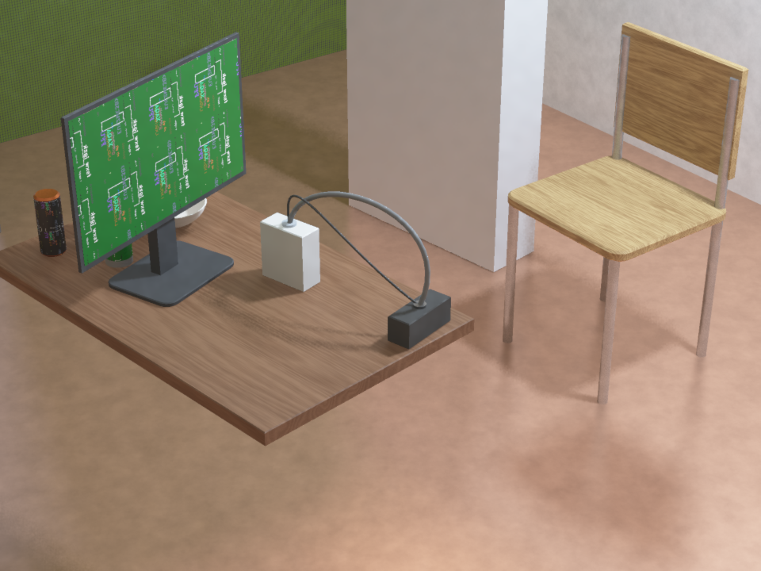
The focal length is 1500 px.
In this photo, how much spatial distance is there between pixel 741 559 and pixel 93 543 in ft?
4.88

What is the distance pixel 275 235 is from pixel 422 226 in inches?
71.82

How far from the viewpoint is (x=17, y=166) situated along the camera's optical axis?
5215 millimetres

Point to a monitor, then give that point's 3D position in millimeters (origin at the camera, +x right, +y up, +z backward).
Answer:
(157, 170), at (-427, 221, -2869)

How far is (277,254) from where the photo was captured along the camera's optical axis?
9.676ft

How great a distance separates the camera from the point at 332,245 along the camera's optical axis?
4.71m

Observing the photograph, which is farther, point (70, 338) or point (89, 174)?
point (70, 338)

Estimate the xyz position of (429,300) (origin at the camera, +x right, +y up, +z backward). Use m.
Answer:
(0.091, -0.029, -2.808)

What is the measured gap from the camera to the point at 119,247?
111.58 inches

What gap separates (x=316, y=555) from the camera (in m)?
3.42

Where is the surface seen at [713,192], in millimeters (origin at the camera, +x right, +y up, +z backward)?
(1118, 313, -5036)

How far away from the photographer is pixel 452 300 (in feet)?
14.49

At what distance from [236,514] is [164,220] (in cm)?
92.0

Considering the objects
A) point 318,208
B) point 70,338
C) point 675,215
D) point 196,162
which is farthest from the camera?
point 318,208

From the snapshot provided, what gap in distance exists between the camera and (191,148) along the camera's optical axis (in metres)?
2.94

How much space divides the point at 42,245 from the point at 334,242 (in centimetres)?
176.0

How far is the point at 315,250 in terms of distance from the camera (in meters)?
2.93

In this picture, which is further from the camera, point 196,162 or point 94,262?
point 196,162
